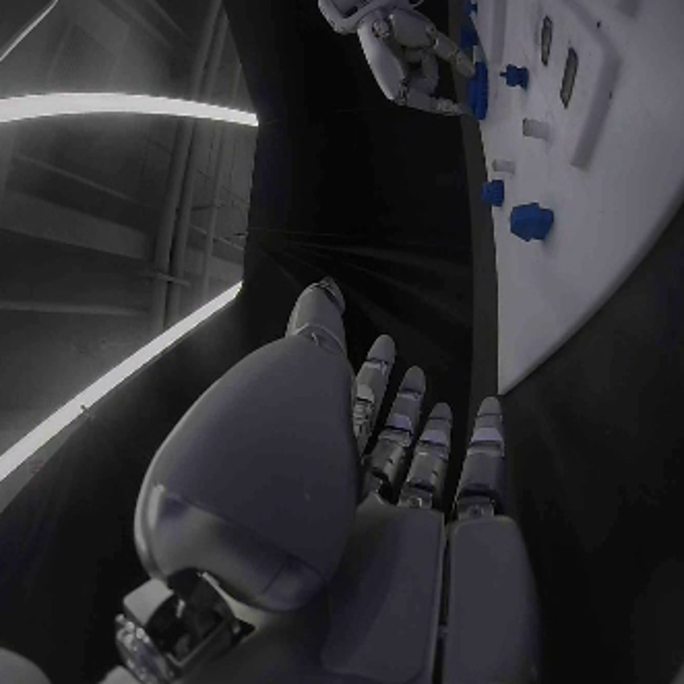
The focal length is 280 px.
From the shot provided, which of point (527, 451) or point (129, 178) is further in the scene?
point (129, 178)

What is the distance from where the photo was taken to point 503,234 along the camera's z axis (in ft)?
0.623

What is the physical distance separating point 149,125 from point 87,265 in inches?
43.42

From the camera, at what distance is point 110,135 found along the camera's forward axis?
1.434m

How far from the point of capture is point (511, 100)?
153 mm

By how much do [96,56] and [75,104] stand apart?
933mm

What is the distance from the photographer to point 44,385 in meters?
1.349

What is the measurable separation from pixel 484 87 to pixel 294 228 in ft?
4.180

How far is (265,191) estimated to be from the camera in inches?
56.67

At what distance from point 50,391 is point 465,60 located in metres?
2.663

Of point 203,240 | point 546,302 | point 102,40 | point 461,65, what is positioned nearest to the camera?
point 546,302

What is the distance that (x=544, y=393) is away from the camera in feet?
0.396

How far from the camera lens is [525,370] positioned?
0.140 meters

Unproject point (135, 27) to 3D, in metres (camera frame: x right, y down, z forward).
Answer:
(-1.621, -2.089, 1.321)

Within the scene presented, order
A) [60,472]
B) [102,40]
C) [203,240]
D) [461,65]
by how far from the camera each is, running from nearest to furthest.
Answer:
1. [461,65]
2. [60,472]
3. [102,40]
4. [203,240]

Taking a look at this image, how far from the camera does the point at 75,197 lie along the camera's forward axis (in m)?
1.306

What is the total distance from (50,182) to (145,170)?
846mm

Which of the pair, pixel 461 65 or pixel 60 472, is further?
pixel 60 472

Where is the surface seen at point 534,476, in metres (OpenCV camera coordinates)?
(0.093, 0.051, 0.115)

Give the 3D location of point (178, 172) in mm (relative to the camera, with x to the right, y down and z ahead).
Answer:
(-1333, -1132, 1925)

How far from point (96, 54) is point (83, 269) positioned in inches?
53.90

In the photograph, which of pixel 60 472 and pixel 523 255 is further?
pixel 60 472

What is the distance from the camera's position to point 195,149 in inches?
79.84
